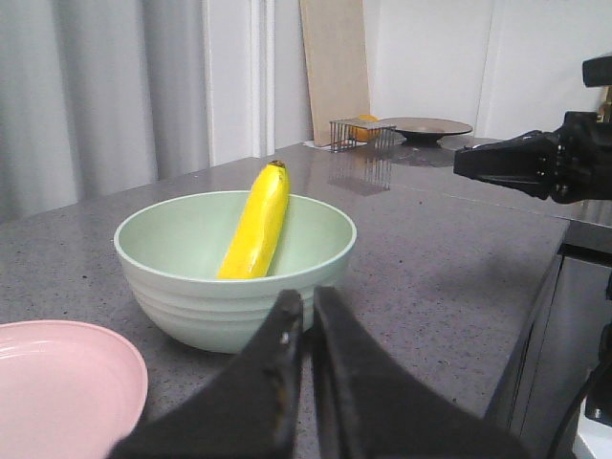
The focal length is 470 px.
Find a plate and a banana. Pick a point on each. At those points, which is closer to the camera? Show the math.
Plate: at (430, 129), depth ≈ 123.4 cm
Banana: at (251, 249), depth ≈ 44.1 cm
Comparison: 44.1 < 123.4
Answer: banana
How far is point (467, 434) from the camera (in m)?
0.055
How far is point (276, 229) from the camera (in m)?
0.461
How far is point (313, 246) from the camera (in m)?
0.460
